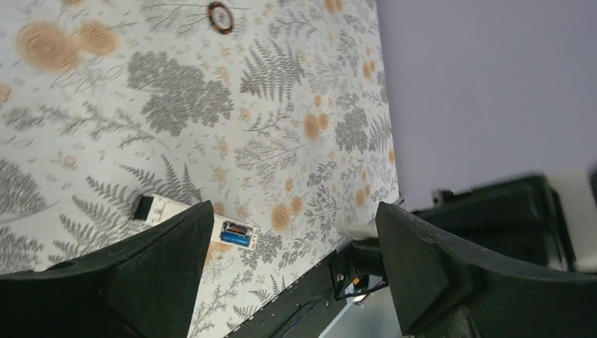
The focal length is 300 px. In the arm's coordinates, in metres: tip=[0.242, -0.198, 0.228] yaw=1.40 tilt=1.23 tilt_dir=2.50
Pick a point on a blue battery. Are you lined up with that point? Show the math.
Blue battery: pixel (235, 239)
Going straight down, the gripper lands at: (116, 209)
Offset right in the image ~ 0.128 m
Offset up in the image ~ -0.034 m
Image right, in the arm's axes = (cos(yaw), sin(yaw)) = (cos(1.40), sin(1.40)) = (0.170, 0.985)
Image up, in the arm's axes = (-sin(yaw), cos(yaw)) = (-0.985, 0.170)
Move = offset right * image right + offset up * image up = 0.128 * (0.170, 0.985) + (-0.034) * (-0.985, 0.170) = (0.055, 0.120) m
Target = tip + move = (0.242, -0.198) + (0.055, 0.120) = (0.297, -0.078) m
Length of the move = sqrt(0.055**2 + 0.120**2) = 0.132 m
Lined up (within 0.02 m)? 0.132 >= 0.02, so no
